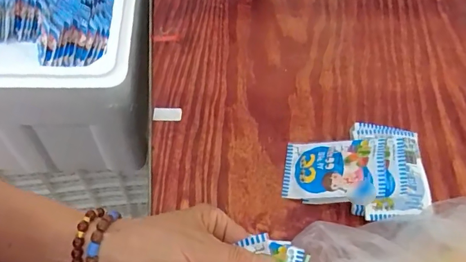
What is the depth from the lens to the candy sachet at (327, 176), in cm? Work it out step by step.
Edges: (283, 176), (385, 176)
Actual span across the view ≈ 10.6 cm
Span in pixels = 385 - 283 = 102 px
Focal length ≈ 430 px
Distance from the camera = focal length · actual span / span in pixels = 430 · 10.6 / 102 = 44.7 cm
